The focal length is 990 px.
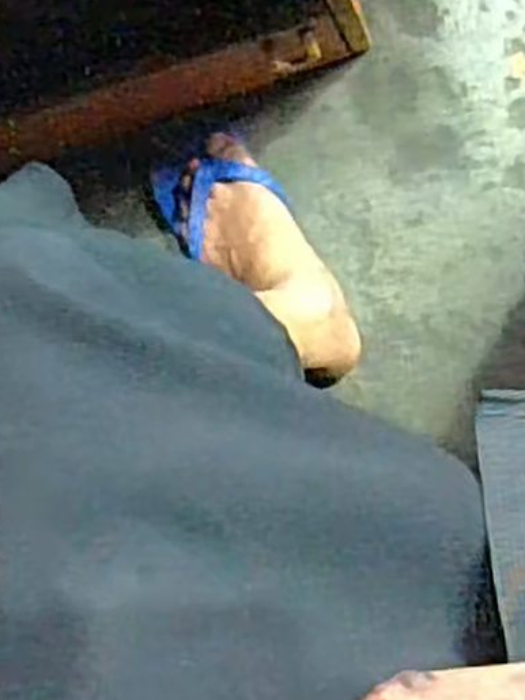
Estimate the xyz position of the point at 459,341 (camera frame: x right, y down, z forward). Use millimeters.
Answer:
(186, -8, 935)

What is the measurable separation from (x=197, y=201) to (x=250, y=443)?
549mm

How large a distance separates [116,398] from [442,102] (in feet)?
1.98

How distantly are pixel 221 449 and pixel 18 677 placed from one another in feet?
0.35

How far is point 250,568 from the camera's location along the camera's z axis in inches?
14.93

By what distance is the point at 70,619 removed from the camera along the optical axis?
365mm

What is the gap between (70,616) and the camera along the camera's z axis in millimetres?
366

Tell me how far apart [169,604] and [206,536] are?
28mm

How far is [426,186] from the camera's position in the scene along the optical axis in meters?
0.92

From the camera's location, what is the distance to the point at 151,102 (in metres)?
0.83

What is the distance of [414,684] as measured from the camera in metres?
0.20

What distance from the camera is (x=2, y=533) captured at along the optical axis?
15.29 inches

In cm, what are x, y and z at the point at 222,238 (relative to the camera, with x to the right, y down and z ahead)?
(-3.6, -10.2, 90.2)

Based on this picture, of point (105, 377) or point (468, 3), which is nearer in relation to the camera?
point (105, 377)

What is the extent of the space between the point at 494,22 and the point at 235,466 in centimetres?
64.8

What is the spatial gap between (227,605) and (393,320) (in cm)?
59.9

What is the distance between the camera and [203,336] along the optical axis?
16.77 inches

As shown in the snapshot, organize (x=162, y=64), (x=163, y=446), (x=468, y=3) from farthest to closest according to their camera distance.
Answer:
(x=468, y=3) → (x=162, y=64) → (x=163, y=446)

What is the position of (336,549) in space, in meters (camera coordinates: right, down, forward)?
(0.028, 0.074, 0.381)

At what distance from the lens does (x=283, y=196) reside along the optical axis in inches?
35.99

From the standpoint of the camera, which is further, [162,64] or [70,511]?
[162,64]

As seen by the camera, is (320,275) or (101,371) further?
(320,275)

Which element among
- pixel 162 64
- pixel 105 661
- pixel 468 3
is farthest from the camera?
pixel 468 3
